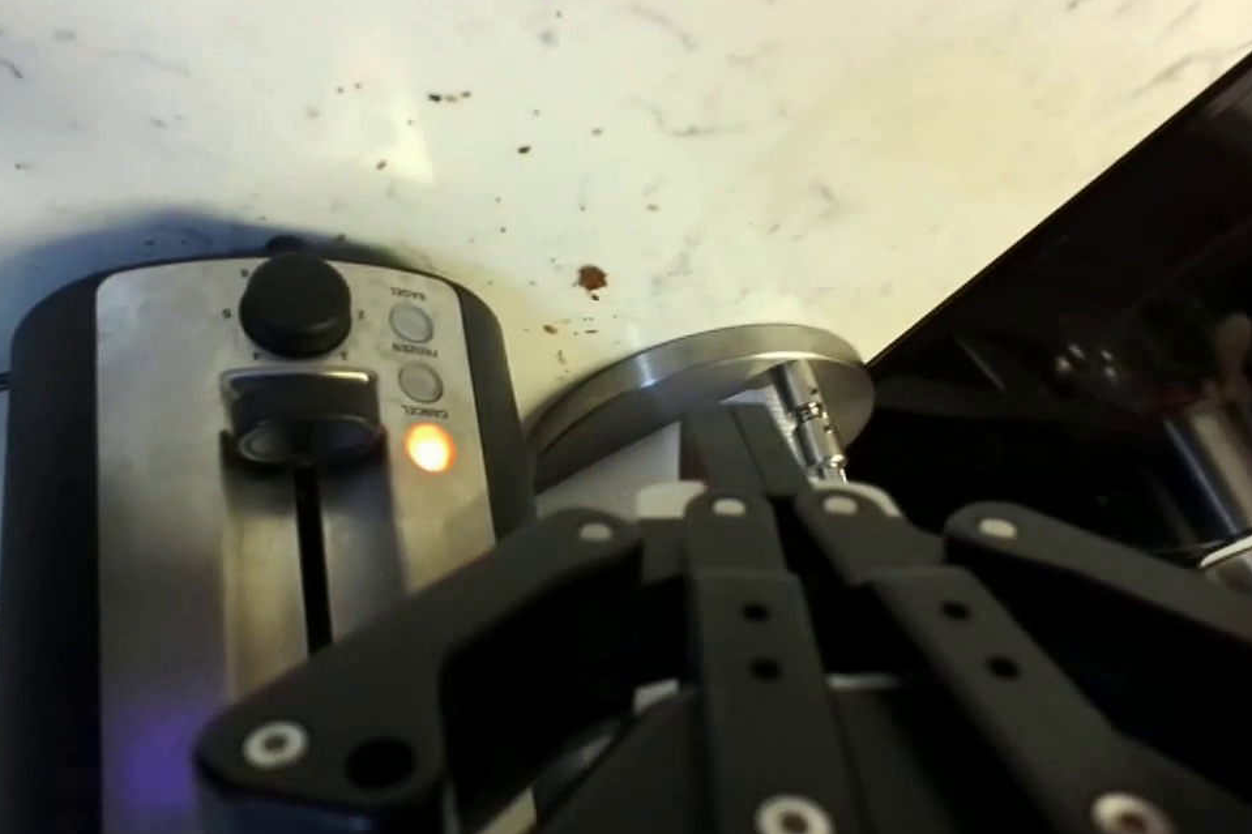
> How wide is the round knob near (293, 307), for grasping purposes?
28 mm
